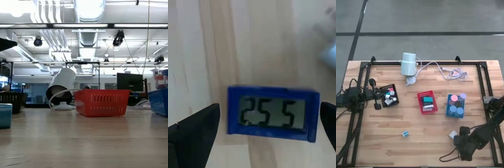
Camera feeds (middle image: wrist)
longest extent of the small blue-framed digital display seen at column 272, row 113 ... 6cm
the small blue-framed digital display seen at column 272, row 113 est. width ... 4cm
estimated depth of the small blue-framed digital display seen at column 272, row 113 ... 11cm
